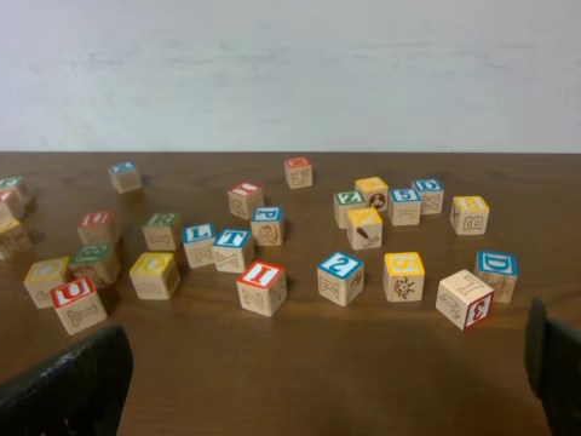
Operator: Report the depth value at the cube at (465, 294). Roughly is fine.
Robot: The cube at (465, 294) sits about 0.30m away.
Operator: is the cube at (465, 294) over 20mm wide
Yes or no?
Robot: Yes
